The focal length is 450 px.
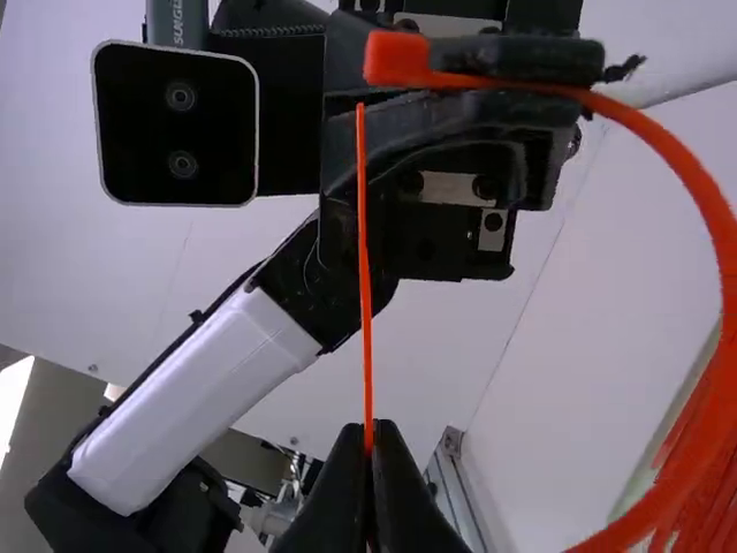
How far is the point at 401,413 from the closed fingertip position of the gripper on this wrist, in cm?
78.5

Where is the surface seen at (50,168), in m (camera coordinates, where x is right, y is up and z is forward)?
(-0.540, 0.191, 0.754)

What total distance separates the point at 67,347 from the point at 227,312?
73.6 cm

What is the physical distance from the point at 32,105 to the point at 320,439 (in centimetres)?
75.8

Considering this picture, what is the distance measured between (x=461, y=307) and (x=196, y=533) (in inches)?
23.40

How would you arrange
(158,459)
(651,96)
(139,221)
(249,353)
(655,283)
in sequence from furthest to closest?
(139,221) → (651,96) → (655,283) → (158,459) → (249,353)

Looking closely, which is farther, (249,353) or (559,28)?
(249,353)

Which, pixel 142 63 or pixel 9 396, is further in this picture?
pixel 9 396

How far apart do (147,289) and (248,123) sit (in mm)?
756

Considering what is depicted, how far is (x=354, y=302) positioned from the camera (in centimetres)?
22.7

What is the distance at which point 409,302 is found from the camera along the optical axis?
81.4 centimetres

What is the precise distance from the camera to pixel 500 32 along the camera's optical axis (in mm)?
120

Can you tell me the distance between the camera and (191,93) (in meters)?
0.122

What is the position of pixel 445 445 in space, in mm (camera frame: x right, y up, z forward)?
(141, -307, 846)

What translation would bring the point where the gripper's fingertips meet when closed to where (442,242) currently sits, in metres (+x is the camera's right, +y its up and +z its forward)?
(0.024, 0.048, 0.056)

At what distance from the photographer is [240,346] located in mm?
248

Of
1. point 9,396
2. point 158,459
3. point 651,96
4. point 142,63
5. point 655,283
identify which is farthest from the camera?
point 9,396

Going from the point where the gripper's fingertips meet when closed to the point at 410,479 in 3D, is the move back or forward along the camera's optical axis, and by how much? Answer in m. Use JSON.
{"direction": "back", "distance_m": 0.027}

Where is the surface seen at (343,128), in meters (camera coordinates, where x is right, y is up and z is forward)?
(-0.007, 0.038, 0.112)

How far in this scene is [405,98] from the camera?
79 millimetres

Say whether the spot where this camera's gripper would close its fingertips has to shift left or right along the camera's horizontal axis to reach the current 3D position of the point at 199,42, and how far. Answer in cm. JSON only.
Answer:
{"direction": "left", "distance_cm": 5.0}

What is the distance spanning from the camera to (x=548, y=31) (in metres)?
0.123

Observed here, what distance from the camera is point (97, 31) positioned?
0.720m

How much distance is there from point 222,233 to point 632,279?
0.629 metres

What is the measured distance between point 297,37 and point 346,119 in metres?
0.055

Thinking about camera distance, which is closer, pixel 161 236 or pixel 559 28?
pixel 559 28

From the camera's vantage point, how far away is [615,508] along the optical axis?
1.454 ft
